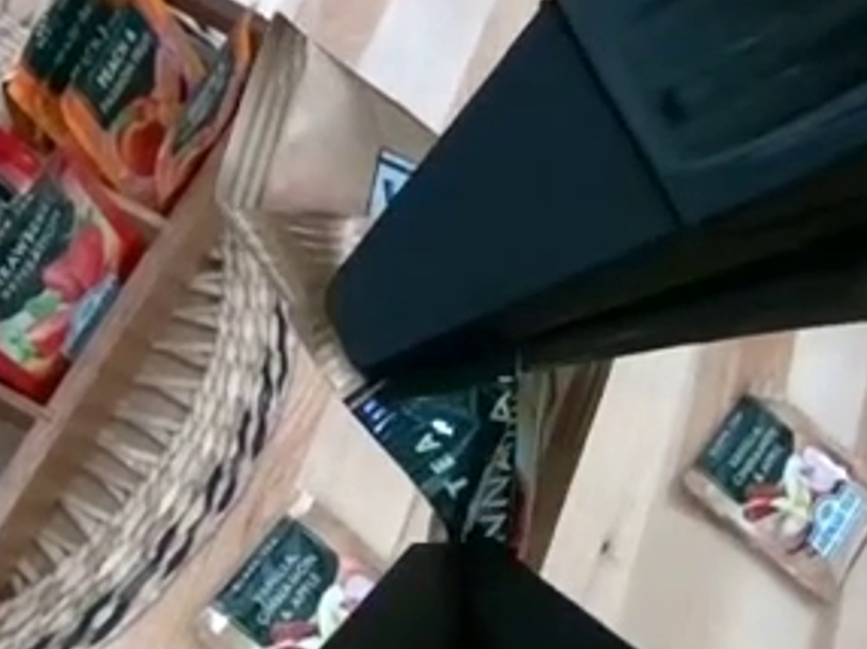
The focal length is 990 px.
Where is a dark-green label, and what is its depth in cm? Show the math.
Pixel: (277, 589)
Edge pixels: (243, 633), (320, 540)
Size in the image = sqrt((320 - 243)^2 + (633 - 540)^2) = 121 px
Physical size ≈ 4.3 cm
Depth = focal length * physical size / size in the image = 990 * 4.3 / 121 = 35.2 cm
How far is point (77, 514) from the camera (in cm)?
34.9
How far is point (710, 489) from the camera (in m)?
0.39
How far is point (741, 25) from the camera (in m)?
0.08
